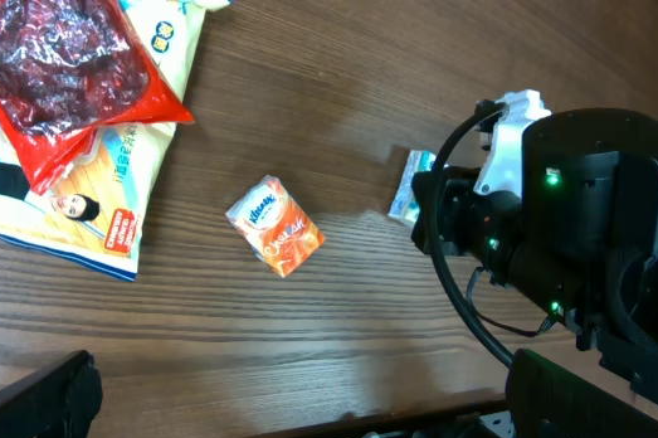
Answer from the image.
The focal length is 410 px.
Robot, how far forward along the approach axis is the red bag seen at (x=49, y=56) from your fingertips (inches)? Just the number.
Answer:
6.7
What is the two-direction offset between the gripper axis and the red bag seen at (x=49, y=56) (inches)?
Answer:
left 5.5 and up 2.3
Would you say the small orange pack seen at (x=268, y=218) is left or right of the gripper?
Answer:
left
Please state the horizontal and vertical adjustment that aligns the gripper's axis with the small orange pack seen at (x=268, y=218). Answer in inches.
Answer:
left 1.0 and down 2.6
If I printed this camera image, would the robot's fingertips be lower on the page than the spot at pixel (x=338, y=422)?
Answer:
no
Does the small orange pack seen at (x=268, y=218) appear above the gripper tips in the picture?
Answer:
yes
